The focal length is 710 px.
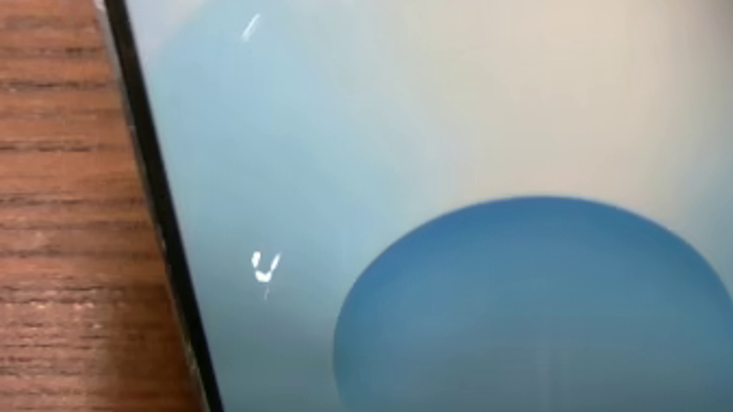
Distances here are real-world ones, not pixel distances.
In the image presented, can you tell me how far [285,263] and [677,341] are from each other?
0.038m

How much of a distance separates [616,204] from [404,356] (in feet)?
0.086

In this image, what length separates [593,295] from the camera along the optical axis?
0.207 ft

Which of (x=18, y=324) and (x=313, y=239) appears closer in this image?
(x=313, y=239)

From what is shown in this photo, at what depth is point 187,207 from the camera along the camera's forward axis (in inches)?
2.54

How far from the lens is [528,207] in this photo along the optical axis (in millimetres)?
59

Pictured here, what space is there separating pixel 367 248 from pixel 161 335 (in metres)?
0.033

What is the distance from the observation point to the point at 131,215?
0.253ft

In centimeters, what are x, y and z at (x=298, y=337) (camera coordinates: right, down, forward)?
(-0.7, 1.3, 7.0)

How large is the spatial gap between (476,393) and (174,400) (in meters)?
0.040

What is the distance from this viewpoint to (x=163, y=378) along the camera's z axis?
0.290ft

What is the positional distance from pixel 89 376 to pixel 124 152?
1.25 inches

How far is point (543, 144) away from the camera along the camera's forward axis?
2.21 inches

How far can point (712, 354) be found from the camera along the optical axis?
0.064 meters

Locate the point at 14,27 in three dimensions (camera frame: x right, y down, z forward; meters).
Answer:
(-0.030, -0.015, 0.069)

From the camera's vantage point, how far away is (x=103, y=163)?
0.075m

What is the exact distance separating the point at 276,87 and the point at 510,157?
0.76 inches

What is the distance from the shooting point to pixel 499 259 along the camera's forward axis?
0.205ft

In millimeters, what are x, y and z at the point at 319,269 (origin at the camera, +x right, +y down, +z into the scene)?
(-4, 6, 66)
